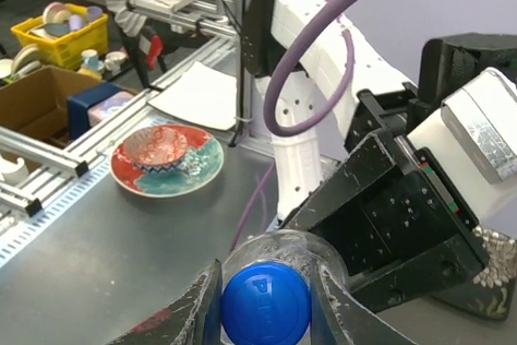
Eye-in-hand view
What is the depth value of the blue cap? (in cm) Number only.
13.4
